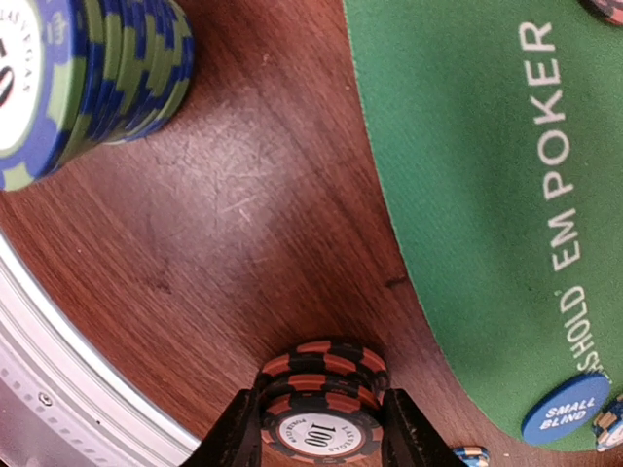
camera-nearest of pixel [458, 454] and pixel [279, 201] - Pixel [279, 201].
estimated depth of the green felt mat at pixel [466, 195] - 7.6cm.
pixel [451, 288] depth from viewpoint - 8.6cm.
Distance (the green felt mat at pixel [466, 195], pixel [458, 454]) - 12.6cm.
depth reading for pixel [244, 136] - 7.7cm.
